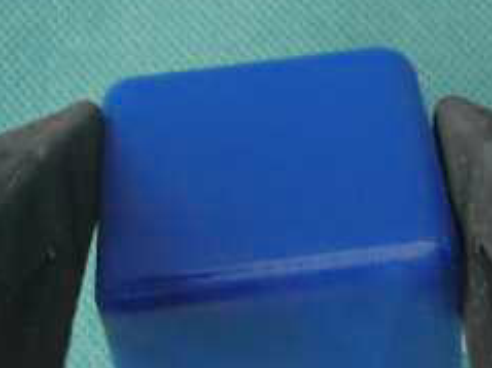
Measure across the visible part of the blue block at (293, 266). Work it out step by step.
Real span ≈ 3.7 cm
Endpoints: (98, 290), (458, 246)
Span in the image = √((458 − 98)² + (290 − 246)²) = 363 px
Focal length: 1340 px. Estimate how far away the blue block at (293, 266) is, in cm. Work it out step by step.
Depth = focal length × real span ÷ span in the image = 1340 × 3.7 ÷ 363 = 13.7 cm
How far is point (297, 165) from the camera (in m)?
0.14
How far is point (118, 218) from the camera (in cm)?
14.2
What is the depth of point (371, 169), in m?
0.14
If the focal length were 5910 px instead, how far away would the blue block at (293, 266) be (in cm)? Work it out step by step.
Depth = focal length × real span ÷ span in the image = 5910 × 3.7 ÷ 363 = 60.2 cm
